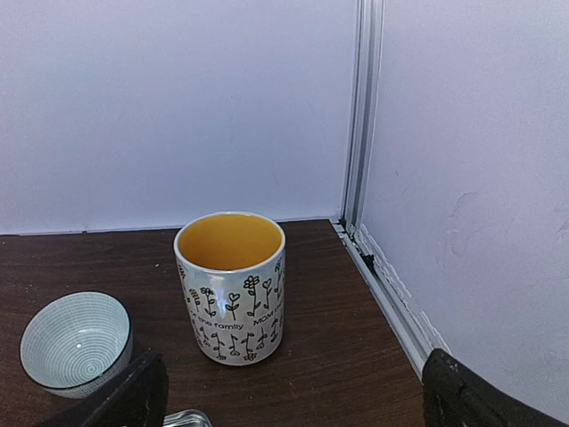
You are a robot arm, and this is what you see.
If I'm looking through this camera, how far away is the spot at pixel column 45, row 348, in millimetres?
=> 200 millimetres from the camera.
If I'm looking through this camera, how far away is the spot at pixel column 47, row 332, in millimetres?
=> 212 millimetres from the camera.
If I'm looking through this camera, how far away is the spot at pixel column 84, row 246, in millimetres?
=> 412 millimetres from the camera.
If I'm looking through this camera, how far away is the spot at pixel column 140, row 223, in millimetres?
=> 488 millimetres from the camera.
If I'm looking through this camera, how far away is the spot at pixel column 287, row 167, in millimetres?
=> 489 millimetres from the camera.
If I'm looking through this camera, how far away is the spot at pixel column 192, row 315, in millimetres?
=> 236 millimetres from the camera.
